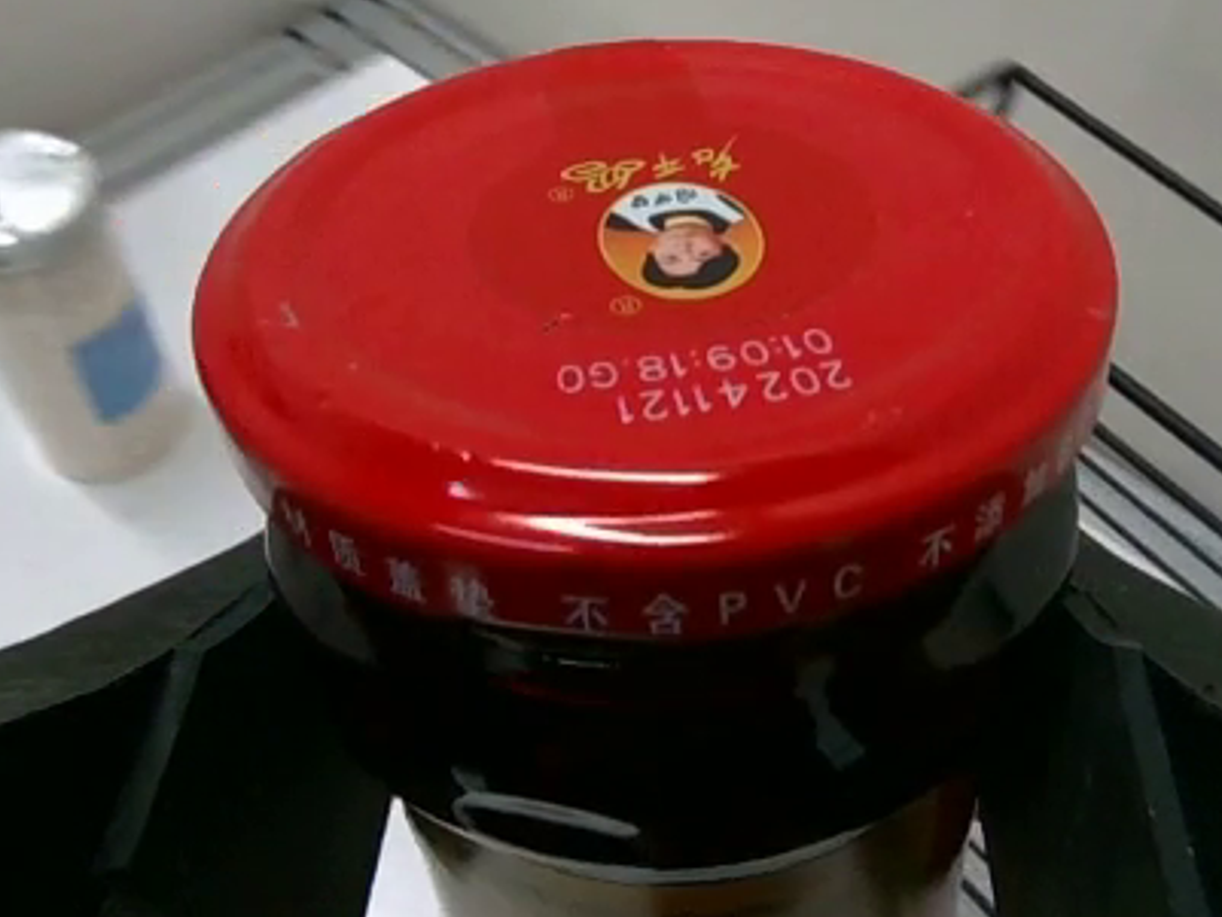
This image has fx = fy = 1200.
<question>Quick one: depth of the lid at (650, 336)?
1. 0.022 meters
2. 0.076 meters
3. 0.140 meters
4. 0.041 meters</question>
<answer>2</answer>
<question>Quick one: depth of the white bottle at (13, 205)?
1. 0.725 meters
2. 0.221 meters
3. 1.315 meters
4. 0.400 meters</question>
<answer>4</answer>
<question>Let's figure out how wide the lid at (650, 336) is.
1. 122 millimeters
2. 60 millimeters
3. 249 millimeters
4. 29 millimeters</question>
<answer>2</answer>
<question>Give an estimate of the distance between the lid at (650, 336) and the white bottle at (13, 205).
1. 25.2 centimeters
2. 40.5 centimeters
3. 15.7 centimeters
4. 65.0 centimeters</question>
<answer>2</answer>
